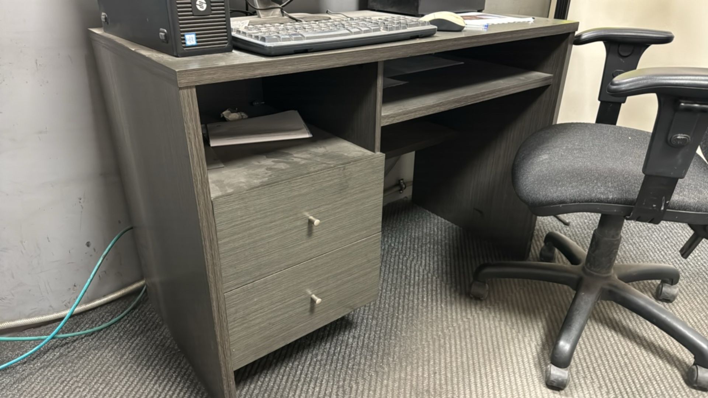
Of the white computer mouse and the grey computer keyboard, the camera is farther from the white computer mouse.
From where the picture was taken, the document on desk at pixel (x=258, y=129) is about 5 feet away.
